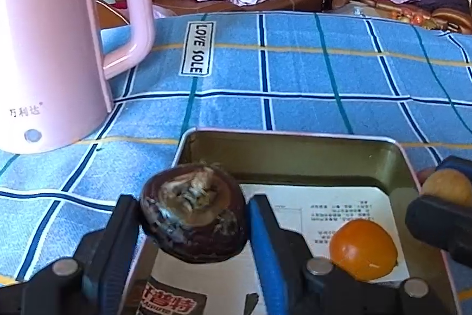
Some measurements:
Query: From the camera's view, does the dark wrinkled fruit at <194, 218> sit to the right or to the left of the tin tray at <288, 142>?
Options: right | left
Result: left
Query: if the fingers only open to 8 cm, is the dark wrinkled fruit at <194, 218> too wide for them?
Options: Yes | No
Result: No
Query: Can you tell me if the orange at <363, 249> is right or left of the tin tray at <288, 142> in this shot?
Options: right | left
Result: right
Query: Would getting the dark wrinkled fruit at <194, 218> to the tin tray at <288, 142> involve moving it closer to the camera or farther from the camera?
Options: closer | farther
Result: farther
